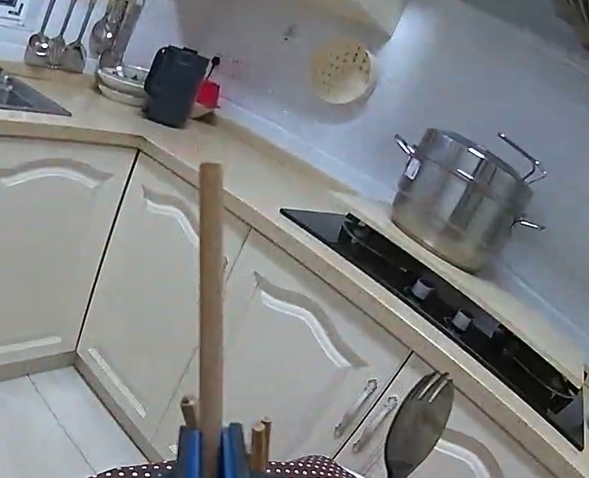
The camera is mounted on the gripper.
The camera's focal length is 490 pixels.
Which is nearer to the camera, would you say: the spot at (146, 357) or the spot at (214, 121)?

spot at (146, 357)

Which is nearer to the camera, would you say: the spot at (31, 144) or the spot at (83, 93)?

spot at (31, 144)

Which is nearer to the camera, would you say: the spot at (465, 154) or the spot at (568, 444)?

spot at (568, 444)

